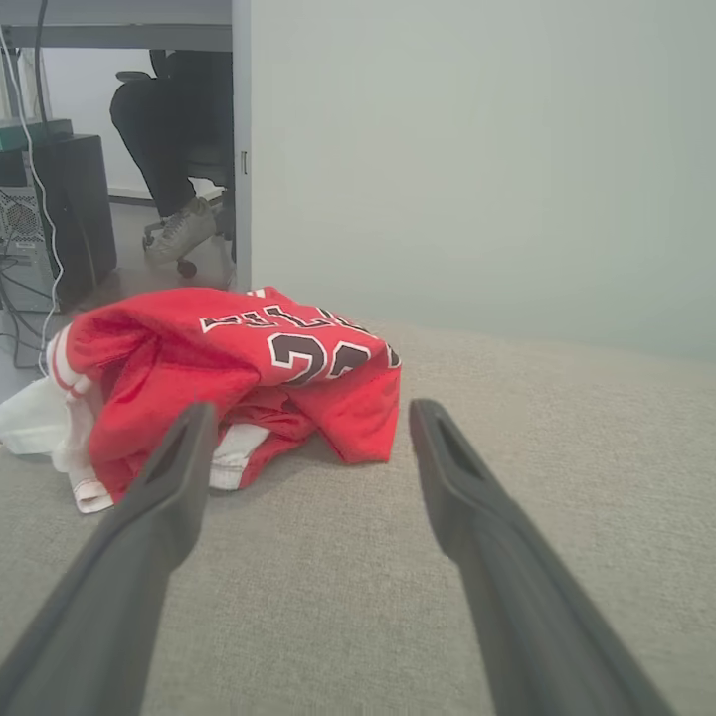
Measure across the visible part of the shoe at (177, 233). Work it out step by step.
Actual size ≈ 30.1 cm
Endpoints: (146, 257), (211, 210)
Size in pixels = √((211 − 146)² + (257 − 210)²) = 80 px
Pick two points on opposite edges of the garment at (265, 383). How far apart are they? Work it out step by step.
Actual size ≈ 20.7 cm
Endpoints: (66, 403), (399, 370)
Size in pixels = √((399 − 66)² + (403 − 370)²) = 335 px
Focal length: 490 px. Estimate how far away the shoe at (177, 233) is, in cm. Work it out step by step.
Distance from the camera = focal length × actual size ÷ size in pixels = 490 × 30.1 ÷ 80 = 184.4 cm
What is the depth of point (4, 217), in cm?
134.2
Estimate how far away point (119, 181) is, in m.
2.837
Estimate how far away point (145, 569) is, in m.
0.070
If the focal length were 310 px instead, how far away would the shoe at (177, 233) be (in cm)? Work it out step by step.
Distance from the camera = focal length × actual size ÷ size in pixels = 310 × 30.1 ÷ 80 = 116.6 cm
